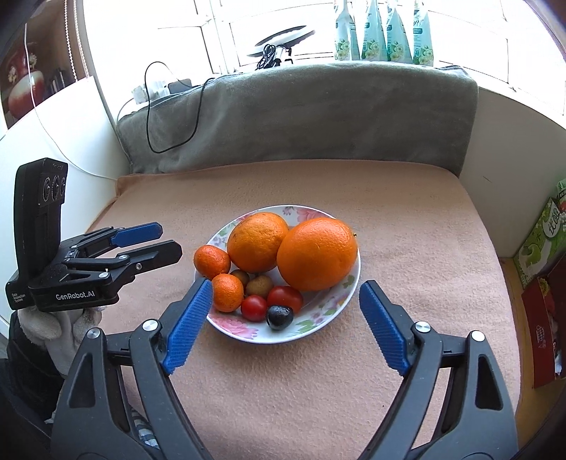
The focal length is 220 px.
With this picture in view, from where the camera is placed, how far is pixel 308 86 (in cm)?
29.1

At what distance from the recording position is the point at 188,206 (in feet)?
1.27

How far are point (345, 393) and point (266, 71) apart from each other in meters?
0.43

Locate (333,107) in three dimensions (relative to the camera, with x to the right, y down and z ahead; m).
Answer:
(0.078, -0.185, 0.308)

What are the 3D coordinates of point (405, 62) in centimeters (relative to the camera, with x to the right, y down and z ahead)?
(26.9, -35.8, 33.1)

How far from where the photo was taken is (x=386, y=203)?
0.955ft

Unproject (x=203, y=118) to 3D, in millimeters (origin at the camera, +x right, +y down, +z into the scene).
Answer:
(-158, -205, 369)

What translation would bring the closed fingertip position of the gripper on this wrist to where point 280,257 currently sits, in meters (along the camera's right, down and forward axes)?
(-0.005, -0.006, 0.068)

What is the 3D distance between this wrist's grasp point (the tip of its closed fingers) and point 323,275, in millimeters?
56

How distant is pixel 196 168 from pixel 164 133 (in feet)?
0.38

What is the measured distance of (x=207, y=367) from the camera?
0.17 metres

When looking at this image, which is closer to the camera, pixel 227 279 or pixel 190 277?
pixel 227 279

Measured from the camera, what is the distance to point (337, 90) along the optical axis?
0.940 feet

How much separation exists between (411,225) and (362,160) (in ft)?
0.54

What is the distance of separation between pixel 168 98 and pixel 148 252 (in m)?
0.39

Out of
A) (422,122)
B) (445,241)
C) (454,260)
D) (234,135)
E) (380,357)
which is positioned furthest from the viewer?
(234,135)

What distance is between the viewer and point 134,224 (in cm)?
38.6

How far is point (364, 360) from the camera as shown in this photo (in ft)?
0.51

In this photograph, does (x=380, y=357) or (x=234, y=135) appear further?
(x=234, y=135)

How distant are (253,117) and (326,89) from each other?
13.3cm

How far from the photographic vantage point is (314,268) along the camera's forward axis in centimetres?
17.5

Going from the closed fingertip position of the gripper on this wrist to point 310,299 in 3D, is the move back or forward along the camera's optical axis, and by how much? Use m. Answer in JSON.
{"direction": "forward", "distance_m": 0.071}

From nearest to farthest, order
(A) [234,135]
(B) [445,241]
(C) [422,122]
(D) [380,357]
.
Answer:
1. (D) [380,357]
2. (B) [445,241]
3. (C) [422,122]
4. (A) [234,135]

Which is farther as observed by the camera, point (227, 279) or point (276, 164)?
point (276, 164)

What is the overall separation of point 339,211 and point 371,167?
0.392ft

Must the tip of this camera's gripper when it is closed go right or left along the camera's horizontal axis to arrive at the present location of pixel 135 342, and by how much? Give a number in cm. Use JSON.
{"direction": "left", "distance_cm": 5.5}

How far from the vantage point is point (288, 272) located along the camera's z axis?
18.9cm
